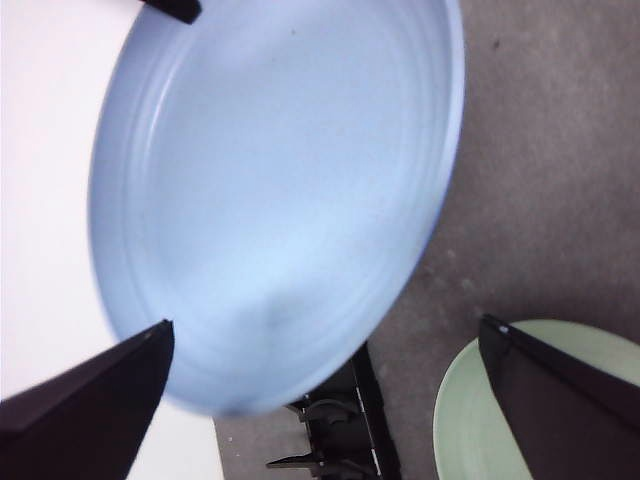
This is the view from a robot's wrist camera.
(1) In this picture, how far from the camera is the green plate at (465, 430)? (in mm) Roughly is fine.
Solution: 346
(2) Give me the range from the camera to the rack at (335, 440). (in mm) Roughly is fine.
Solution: 463
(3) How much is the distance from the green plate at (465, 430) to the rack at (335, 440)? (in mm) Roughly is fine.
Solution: 163
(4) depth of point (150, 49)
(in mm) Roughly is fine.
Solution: 241
